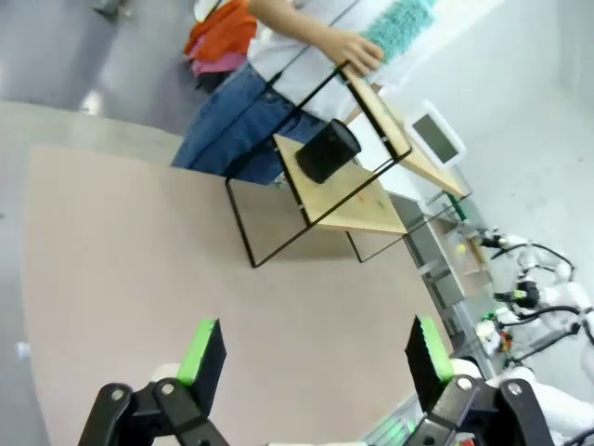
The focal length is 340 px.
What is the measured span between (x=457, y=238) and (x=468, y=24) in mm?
1485

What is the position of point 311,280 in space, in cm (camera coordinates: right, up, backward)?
(3.1, -11.5, -74.0)

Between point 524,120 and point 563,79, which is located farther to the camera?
point 524,120

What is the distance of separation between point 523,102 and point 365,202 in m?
3.337

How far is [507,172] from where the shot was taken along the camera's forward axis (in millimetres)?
3134

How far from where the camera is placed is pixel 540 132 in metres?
2.838

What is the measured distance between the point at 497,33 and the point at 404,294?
2.238m

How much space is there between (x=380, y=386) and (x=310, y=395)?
230 millimetres

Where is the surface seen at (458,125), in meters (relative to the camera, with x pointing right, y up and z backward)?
(1.645, 1.038, -3.057)

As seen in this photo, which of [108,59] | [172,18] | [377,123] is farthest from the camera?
[172,18]

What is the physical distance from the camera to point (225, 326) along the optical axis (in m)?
0.521

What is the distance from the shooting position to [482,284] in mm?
2199

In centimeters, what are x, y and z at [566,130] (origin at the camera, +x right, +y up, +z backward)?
(283.2, 102.4, -262.5)

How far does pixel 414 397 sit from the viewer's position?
0.997 meters

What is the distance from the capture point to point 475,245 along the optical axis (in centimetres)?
252.1

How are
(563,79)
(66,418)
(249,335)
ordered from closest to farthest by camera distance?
(66,418) < (249,335) < (563,79)

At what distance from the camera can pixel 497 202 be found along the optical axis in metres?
3.209

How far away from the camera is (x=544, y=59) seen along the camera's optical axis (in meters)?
2.214

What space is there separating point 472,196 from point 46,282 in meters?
3.840

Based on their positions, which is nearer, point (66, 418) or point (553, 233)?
point (66, 418)

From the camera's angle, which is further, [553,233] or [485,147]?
[485,147]

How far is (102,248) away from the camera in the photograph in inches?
17.08

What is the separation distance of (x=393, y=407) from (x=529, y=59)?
3.055 m
